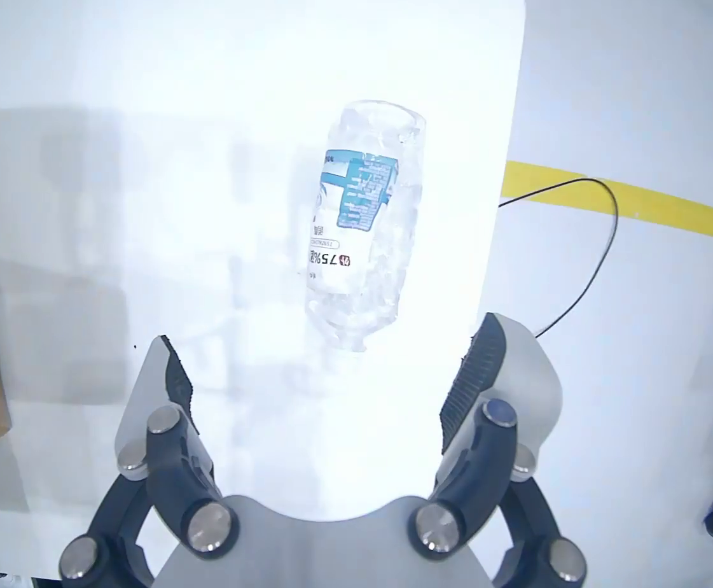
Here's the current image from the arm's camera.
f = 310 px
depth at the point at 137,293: 0.231 m.
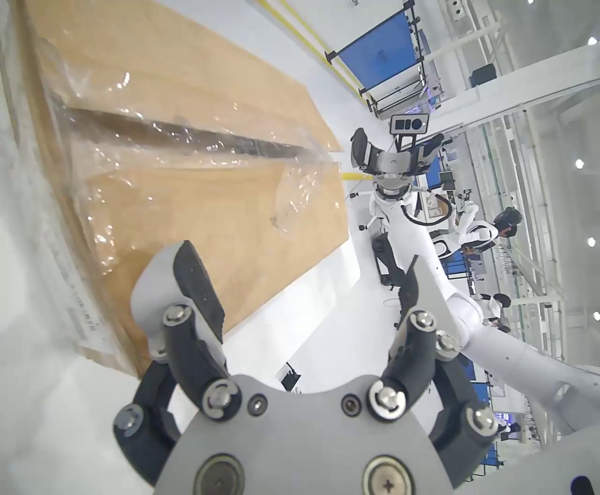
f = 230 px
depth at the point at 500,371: 0.402 m.
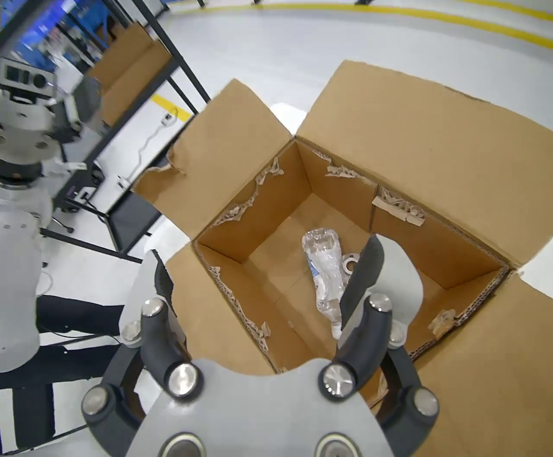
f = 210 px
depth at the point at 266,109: 0.319 m.
